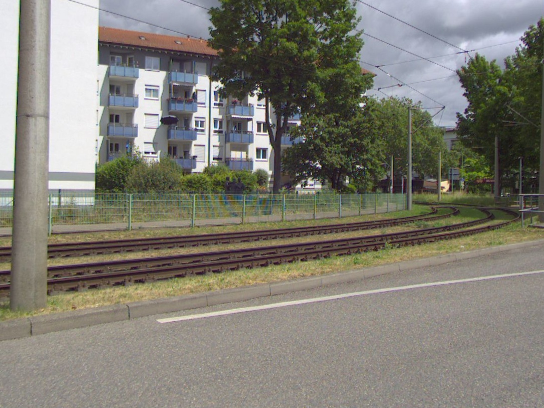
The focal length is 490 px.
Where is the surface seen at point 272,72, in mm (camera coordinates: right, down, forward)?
(4, -6508, 25195)

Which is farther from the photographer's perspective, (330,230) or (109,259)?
(330,230)

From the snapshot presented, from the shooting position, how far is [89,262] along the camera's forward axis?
8624 mm

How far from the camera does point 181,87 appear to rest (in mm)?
49286

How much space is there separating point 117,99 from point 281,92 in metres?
24.7

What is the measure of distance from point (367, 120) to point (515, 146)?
23.8 m

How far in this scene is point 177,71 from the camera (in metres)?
46.9

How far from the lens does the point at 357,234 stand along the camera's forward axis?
14.8 m

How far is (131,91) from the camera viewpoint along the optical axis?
46.4 m

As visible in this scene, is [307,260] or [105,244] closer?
[307,260]

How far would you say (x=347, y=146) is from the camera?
34661 millimetres

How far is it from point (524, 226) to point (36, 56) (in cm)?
1521

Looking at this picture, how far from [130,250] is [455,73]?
52897 millimetres

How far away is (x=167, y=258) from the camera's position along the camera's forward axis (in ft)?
31.9

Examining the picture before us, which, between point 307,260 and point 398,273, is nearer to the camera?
point 398,273

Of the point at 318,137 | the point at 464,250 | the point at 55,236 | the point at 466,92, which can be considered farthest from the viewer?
the point at 466,92

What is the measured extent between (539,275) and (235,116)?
151 ft

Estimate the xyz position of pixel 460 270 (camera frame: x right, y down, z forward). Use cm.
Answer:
(308, 104, 857)

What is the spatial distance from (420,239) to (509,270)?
4.24 m

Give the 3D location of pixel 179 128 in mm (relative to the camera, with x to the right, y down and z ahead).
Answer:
(-9032, -7059, 47228)

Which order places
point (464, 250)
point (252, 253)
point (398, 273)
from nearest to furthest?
1. point (398, 273)
2. point (252, 253)
3. point (464, 250)

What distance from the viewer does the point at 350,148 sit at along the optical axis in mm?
33845

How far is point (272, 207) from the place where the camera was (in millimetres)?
24728
